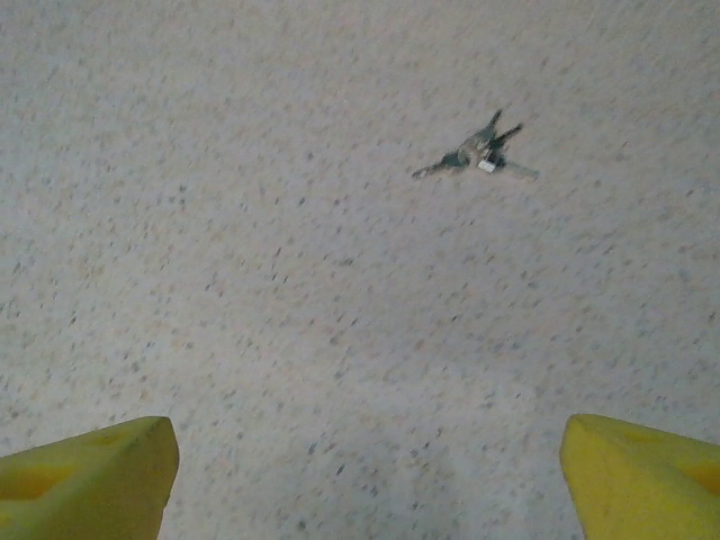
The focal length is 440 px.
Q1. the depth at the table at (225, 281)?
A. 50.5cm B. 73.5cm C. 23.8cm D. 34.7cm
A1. C

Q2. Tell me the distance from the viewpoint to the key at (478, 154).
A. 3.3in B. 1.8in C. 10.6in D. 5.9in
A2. C

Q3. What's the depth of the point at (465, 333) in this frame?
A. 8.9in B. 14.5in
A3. A

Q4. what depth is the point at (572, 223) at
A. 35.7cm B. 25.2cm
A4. B

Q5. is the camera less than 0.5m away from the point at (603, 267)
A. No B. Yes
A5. B

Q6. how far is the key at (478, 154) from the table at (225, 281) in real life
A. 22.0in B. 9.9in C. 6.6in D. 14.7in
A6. C

